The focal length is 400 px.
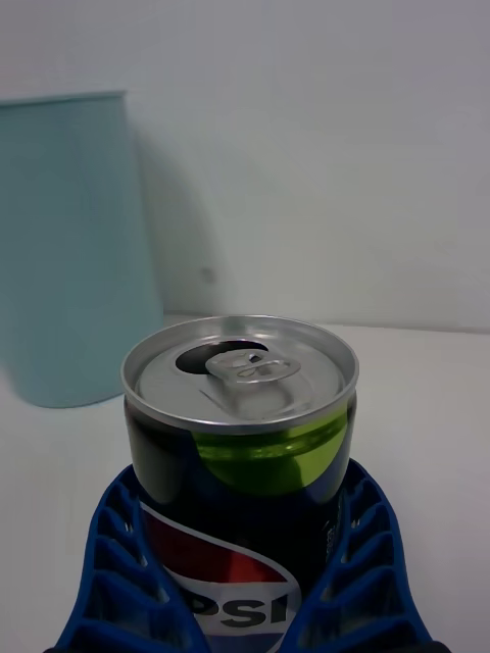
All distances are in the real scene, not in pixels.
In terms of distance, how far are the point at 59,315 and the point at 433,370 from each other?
0.977 feet

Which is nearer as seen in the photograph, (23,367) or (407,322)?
(23,367)

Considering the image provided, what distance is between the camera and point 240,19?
0.303 m

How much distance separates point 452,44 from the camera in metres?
0.278

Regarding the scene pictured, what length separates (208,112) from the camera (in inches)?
13.44

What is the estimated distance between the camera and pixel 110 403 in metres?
0.328

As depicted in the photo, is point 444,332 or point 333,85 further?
point 444,332

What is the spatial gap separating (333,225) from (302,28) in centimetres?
15.2

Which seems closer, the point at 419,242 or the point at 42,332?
the point at 42,332

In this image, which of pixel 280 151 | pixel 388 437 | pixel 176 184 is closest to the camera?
pixel 388 437

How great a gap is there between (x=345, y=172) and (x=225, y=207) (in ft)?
0.371

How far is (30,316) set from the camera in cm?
28.4

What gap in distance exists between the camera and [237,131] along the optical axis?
343 mm

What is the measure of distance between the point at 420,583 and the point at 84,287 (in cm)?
27.0

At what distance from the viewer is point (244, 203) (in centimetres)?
37.4

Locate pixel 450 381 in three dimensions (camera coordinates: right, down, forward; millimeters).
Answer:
(168, 41, 319)

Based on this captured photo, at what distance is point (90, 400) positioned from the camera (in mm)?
328

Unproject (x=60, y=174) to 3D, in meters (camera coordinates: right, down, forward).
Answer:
(-0.113, -0.097, 0.249)

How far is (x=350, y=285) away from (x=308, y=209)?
0.273 feet

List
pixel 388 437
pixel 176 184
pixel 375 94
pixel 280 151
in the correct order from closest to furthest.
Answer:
pixel 388 437 → pixel 375 94 → pixel 280 151 → pixel 176 184

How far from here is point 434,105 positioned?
29.8cm

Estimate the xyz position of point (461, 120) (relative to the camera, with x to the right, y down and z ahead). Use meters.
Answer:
(0.166, -0.157, 0.298)

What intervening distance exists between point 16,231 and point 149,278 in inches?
4.60
